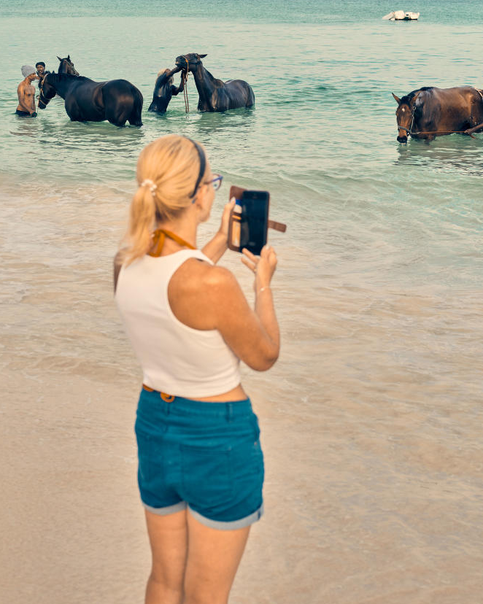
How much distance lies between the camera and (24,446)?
4.30 meters

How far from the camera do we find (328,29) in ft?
201

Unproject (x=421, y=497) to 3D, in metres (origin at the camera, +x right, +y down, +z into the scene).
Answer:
(0.88, 0.95, 3.97)

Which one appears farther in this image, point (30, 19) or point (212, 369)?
point (30, 19)

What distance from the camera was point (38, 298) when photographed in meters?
6.90

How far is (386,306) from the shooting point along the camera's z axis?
6.96 meters

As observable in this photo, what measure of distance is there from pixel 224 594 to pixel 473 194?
34.3ft

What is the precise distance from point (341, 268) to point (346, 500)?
4.61 meters

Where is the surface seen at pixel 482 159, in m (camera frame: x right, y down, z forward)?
(4.18, -2.46, 14.41)

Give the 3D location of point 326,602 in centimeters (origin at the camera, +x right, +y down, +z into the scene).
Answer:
(33, 118, 319)

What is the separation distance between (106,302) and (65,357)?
1.30 m

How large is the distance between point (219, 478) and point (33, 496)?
1.86m

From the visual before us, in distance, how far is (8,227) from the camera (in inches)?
376

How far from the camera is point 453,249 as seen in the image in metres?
9.13

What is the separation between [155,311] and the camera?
7.41ft

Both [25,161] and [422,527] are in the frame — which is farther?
[25,161]

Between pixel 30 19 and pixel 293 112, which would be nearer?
pixel 293 112

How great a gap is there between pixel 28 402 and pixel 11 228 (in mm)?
5034

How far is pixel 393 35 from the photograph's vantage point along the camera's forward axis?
5515cm

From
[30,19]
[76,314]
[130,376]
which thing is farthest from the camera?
[30,19]

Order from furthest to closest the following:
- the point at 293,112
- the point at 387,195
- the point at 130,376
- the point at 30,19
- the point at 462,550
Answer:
the point at 30,19 > the point at 293,112 > the point at 387,195 > the point at 130,376 > the point at 462,550

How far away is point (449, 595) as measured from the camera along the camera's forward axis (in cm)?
323

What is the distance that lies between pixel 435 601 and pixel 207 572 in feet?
4.16
